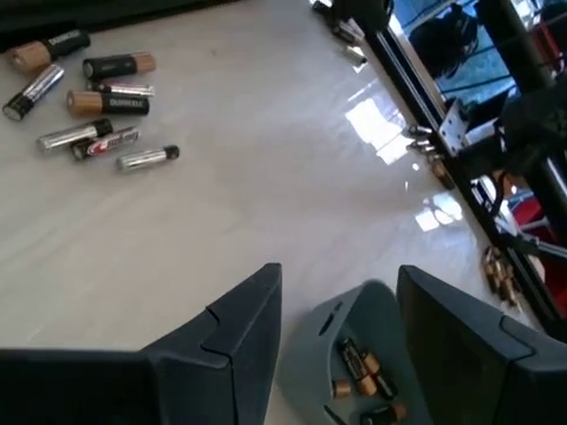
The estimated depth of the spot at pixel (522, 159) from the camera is 55 cm.
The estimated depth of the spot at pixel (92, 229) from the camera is 22 cm.
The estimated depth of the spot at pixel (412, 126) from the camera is 57 cm.
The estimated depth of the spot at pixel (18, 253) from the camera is 20 cm.
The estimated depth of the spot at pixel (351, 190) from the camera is 41 cm.
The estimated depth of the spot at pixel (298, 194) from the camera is 35 cm.
